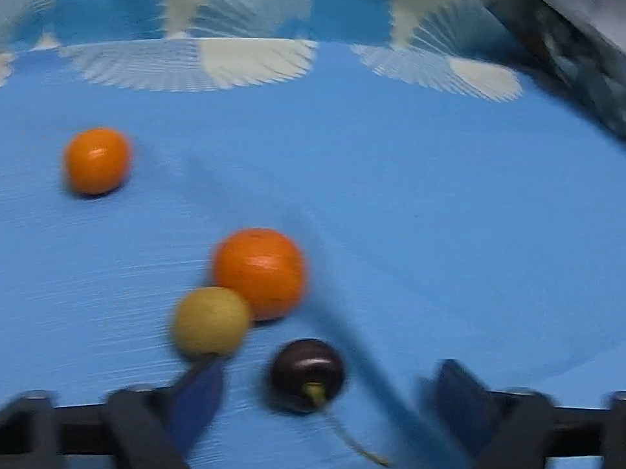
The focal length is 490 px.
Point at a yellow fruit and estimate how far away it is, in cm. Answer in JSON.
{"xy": [212, 323], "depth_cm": 15.1}
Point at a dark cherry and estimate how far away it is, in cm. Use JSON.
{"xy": [307, 376], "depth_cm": 14.1}
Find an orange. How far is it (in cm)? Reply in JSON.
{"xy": [260, 273], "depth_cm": 16.9}
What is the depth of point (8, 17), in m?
0.374
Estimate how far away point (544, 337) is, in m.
0.194
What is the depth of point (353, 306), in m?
0.192
